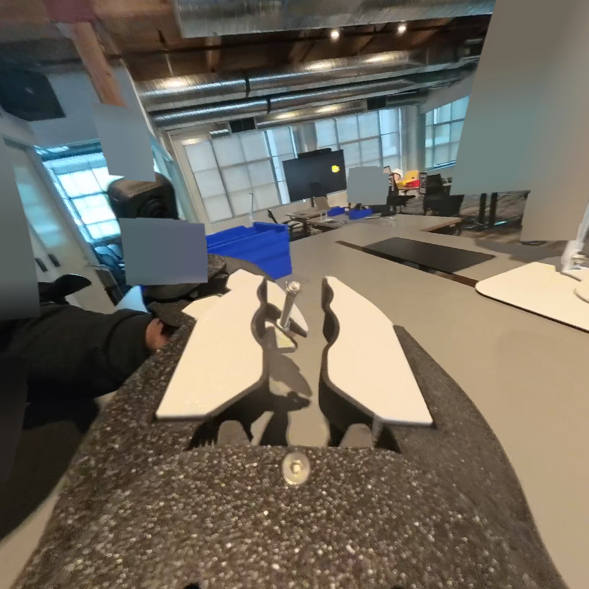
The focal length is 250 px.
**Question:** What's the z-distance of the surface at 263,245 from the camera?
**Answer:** approximately 47.7 centimeters

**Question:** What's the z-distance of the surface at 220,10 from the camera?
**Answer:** approximately 189.1 centimeters

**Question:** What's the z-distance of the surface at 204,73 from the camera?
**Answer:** approximately 372.7 centimeters

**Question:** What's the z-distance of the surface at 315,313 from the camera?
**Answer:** approximately 35.9 centimeters

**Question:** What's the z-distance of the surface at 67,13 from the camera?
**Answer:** approximately 200.7 centimeters

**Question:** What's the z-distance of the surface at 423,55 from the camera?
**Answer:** approximately 457.8 centimeters

